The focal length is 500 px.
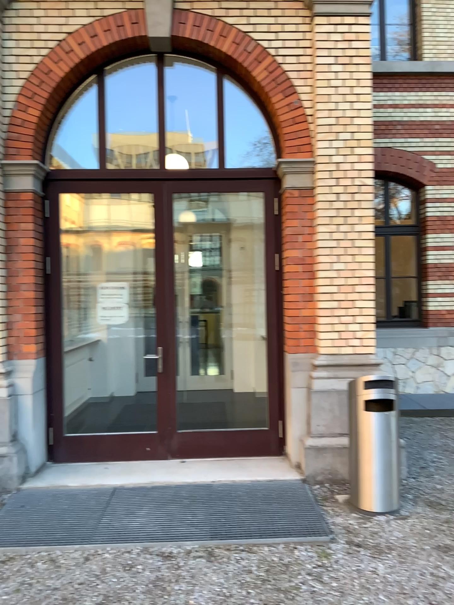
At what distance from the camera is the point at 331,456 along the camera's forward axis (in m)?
4.40

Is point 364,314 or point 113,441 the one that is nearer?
point 364,314

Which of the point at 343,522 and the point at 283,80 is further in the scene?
the point at 283,80

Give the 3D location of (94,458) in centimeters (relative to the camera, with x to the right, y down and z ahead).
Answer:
(-124, 154, 476)

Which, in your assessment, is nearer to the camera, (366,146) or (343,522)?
(343,522)

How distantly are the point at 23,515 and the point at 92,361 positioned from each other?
1605mm

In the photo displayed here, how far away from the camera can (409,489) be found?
4.11 metres

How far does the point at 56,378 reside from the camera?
4.73 meters

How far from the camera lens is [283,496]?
397 centimetres

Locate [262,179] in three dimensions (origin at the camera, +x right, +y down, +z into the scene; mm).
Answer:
(359, -1145, 4953)

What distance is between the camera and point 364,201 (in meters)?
4.59

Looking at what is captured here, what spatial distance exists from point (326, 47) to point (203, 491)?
13.3 feet

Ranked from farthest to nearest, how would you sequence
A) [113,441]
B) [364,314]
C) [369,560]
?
[113,441] → [364,314] → [369,560]

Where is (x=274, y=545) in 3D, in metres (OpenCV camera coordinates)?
(0.31, 1.61, 3.24)

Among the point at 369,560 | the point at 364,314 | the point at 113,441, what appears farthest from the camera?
the point at 113,441

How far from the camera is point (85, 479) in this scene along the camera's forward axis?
14.3 ft

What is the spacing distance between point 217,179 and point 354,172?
1.30 meters

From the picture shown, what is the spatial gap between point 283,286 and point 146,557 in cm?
265

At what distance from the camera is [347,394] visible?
444 centimetres

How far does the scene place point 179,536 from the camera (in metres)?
3.35

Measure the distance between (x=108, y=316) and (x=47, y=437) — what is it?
4.15 ft

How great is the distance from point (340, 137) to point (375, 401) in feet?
7.85

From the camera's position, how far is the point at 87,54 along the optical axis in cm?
471
